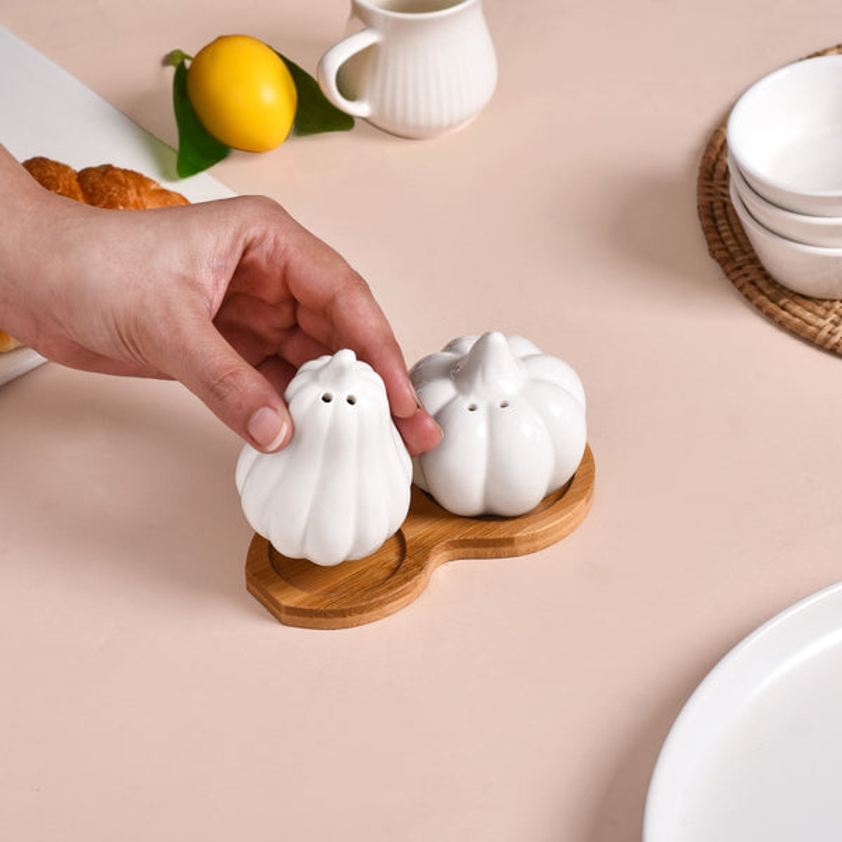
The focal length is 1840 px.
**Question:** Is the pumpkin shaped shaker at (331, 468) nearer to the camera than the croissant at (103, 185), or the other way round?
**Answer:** The pumpkin shaped shaker.

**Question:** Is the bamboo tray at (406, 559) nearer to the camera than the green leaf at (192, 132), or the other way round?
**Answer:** The bamboo tray.

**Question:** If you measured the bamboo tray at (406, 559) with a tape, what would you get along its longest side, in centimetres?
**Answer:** 14.7 cm.

